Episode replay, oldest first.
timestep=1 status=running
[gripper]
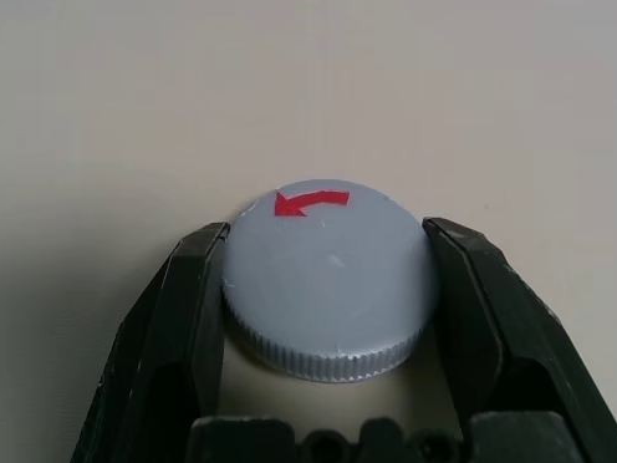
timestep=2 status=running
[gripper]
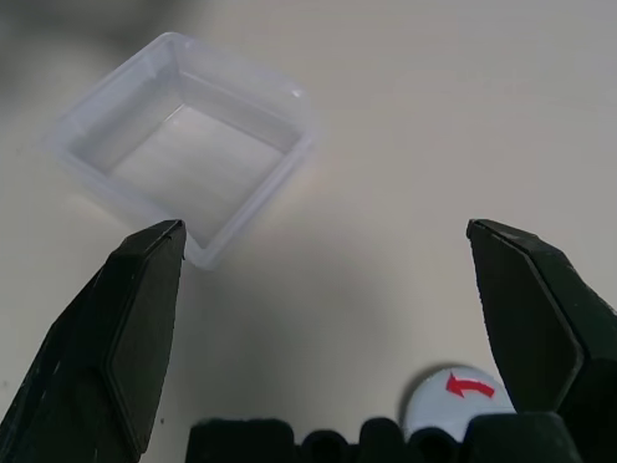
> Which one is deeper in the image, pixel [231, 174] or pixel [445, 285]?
pixel [231, 174]
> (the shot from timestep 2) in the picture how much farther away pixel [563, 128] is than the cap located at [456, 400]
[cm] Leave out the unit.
8.5
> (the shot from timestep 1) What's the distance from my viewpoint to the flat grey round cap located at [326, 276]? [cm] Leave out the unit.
11.2
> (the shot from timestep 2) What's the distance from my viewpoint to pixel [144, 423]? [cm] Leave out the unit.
9.0
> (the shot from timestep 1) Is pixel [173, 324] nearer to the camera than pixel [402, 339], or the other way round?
pixel [173, 324]
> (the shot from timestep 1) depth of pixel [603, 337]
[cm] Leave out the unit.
13.6
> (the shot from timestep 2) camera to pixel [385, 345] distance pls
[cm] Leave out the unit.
21.7
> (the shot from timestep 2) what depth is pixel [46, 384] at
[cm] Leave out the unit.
7.1
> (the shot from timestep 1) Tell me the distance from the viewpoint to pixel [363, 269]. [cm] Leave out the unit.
11.3
